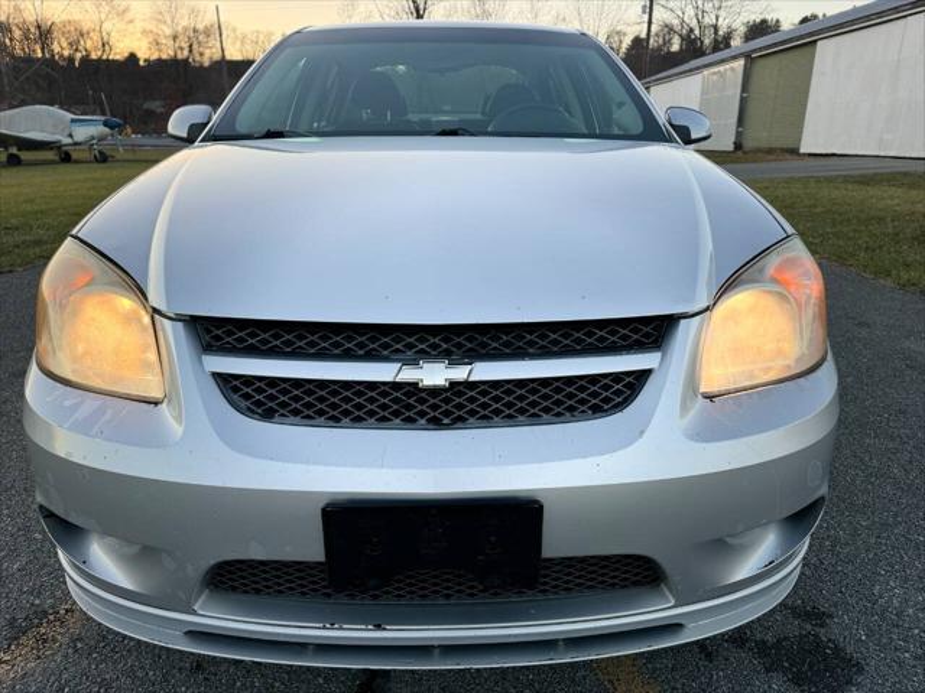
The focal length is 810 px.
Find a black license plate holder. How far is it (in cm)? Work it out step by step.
Pixel: (434, 540)
Edges: (324, 543), (541, 540)
Size in the image = sqrt((541 - 324)^2 + (543 - 540)^2) = 217 px
Real size ≈ 33.2 cm
Distance from the camera = focal length * real size / size in the image = 810 * 33.2 / 217 = 123.9 cm
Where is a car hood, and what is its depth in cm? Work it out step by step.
Pixel: (431, 230)
Edges: (84, 230), (784, 230)
Size in the image = 784 - 84 = 700 px
Real size ≈ 127.6 cm
Distance from the camera = focal length * real size / size in the image = 810 * 127.6 / 700 = 147.7 cm
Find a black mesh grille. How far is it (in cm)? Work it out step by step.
Pixel: (432, 340)
Edges: (203, 340), (658, 340)
Size in the image = 658 - 203 = 455 px
Real size ≈ 74.8 cm
Distance from the camera = focal length * real size / size in the image = 810 * 74.8 / 455 = 133.2 cm
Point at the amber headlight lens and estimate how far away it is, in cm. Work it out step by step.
Pixel: (96, 328)
Edges: (52, 257), (142, 400)
Size in the image = sqrt((142 - 52)^2 + (400 - 257)^2) = 169 px
Real size ≈ 29.0 cm
Distance from the camera = focal length * real size / size in the image = 810 * 29.0 / 169 = 139.0 cm
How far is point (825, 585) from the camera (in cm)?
185.5
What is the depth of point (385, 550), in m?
1.250
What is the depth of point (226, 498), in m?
1.243
